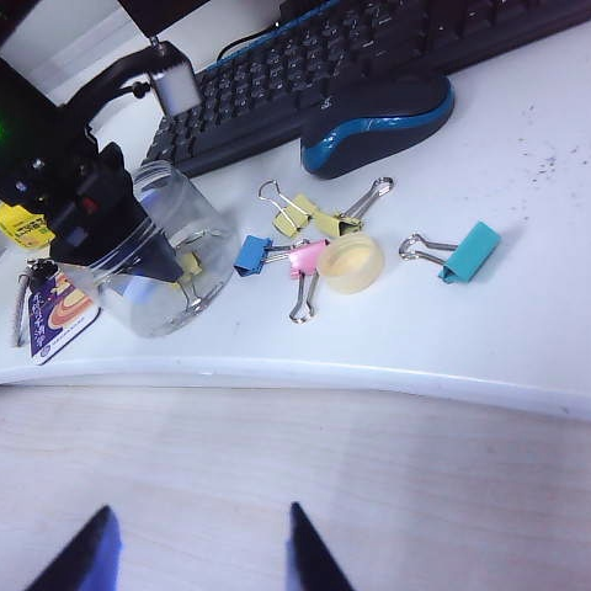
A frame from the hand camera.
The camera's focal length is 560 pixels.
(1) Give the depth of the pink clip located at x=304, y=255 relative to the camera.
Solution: 0.311m
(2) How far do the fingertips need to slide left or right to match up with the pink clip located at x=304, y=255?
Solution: right by 0.030m
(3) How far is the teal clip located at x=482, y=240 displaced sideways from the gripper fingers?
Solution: right by 0.100m
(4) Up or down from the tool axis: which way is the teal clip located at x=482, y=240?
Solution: down
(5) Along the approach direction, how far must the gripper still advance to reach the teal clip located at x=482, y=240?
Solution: 0.154m
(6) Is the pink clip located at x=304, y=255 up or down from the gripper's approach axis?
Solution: down
